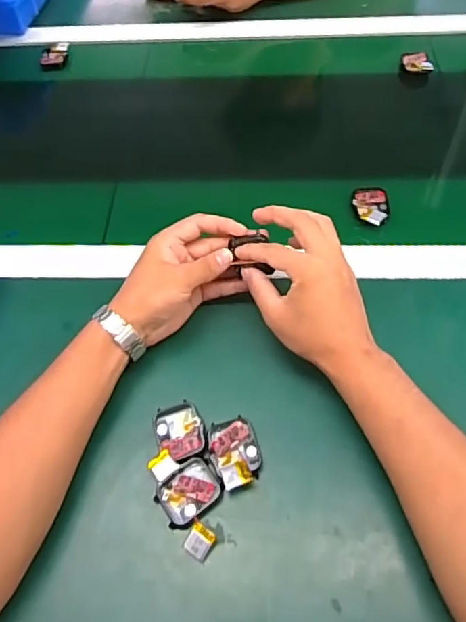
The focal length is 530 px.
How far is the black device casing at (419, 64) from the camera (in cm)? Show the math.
Opposite edges: (400, 66), (432, 64)
Physical span ≈ 4.6 cm
Span in the image = sqrt((432 - 400)^2 + (66 - 64)^2) = 32 px
Distance = focal length * physical span / span in the image = 530 * 4.6 / 32 = 76.2 cm
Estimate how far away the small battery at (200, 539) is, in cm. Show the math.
Opposite edges: (209, 528), (190, 555)
Physical span ≈ 2.4 cm
Span in the image = sqrt((209 - 190)^2 + (555 - 528)^2) = 33 px
Distance = focal length * physical span / span in the image = 530 * 2.4 / 33 = 38.5 cm
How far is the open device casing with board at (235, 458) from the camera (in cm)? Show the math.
Opposite edges: (223, 422), (246, 485)
Physical span ≈ 5.3 cm
Span in the image = sqrt((246 - 223)^2 + (485 - 422)^2) = 67 px
Distance = focal length * physical span / span in the image = 530 * 5.3 / 67 = 41.9 cm
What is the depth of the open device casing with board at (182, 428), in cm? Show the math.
Opposite edges: (170, 407), (189, 459)
Physical span ≈ 4.5 cm
Span in the image = sqrt((189 - 170)^2 + (459 - 407)^2) = 55 px
Distance = focal length * physical span / span in the image = 530 * 4.5 / 55 = 43.4 cm
